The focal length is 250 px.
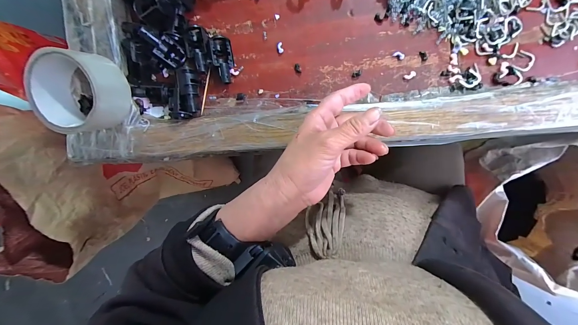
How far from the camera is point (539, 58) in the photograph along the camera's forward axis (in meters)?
0.26

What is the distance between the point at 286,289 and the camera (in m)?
0.16

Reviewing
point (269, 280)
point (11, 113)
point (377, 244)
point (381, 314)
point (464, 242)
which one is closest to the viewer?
point (381, 314)

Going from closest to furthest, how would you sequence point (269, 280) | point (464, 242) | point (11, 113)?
point (269, 280) < point (464, 242) < point (11, 113)

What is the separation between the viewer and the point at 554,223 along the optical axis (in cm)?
63.3

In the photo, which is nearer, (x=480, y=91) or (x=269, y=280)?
(x=269, y=280)

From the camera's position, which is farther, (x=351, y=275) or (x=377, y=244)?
(x=377, y=244)

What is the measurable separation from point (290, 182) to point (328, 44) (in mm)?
182

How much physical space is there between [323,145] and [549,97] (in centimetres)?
24.4

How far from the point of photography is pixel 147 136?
31.3 cm

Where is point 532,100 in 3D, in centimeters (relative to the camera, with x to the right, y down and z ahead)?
(24.4, -6.3, 25.1)

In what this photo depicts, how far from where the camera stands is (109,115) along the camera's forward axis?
29.1cm

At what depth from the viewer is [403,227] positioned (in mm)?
269

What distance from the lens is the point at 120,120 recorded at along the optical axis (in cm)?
31.0

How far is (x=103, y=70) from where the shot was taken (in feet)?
0.92

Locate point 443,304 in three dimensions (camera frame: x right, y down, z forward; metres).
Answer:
(0.089, 0.082, 0.144)

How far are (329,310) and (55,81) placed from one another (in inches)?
15.10

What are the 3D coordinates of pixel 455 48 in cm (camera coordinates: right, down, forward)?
(18.0, -12.3, 27.0)

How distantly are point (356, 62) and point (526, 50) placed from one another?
0.17m

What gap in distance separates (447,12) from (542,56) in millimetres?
108

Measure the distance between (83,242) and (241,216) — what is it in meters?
0.47

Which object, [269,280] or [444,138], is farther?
[444,138]

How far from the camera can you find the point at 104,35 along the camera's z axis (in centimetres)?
30.1
